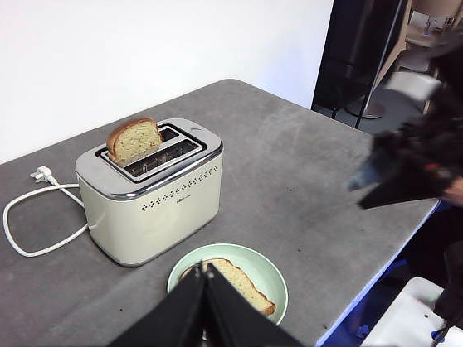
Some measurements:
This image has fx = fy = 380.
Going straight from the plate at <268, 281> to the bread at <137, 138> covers 33.3 centimetres.
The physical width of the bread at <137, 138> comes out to 6.0 centimetres.
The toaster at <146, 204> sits 58.3 centimetres from the camera.
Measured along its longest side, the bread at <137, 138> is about 9.5 centimetres.
